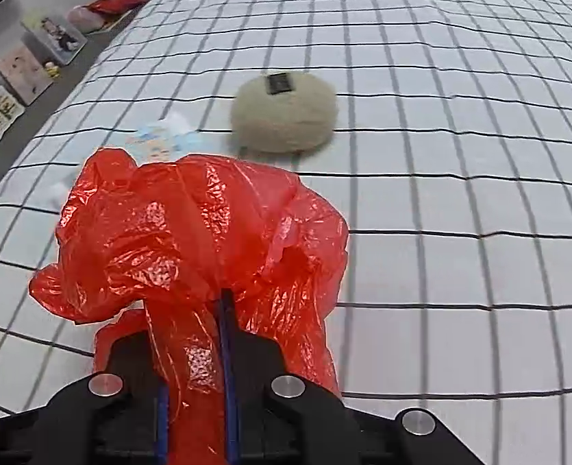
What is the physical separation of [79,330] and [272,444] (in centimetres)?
17.8

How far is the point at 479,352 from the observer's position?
7.22 inches

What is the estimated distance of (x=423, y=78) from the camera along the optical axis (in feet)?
1.09

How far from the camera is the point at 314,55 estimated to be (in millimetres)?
370

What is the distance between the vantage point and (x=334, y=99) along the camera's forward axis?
27.0 centimetres

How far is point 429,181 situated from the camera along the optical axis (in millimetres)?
256

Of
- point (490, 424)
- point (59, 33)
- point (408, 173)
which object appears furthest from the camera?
point (59, 33)

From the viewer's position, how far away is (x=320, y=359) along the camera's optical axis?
117mm

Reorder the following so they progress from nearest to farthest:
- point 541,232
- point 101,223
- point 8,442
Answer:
1. point 8,442
2. point 101,223
3. point 541,232

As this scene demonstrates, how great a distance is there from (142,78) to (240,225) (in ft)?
1.05

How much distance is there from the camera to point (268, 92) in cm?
26.3

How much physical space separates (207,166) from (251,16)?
1.294 feet

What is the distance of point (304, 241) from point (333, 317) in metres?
0.09

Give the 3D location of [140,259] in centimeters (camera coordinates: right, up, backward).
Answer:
(-3.7, -0.7, -10.2)

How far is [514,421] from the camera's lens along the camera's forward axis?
0.16 meters

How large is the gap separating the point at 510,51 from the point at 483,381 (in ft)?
1.10

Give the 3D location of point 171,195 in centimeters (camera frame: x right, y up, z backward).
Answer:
(-3.3, 1.1, -11.8)

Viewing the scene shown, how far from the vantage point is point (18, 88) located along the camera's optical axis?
1058 millimetres

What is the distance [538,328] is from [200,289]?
0.18 metres

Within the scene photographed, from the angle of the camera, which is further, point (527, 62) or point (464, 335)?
point (527, 62)

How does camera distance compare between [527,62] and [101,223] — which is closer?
[101,223]

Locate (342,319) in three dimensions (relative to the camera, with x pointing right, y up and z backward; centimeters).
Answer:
(2.9, -4.3, -20.4)

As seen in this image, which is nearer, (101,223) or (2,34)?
(101,223)
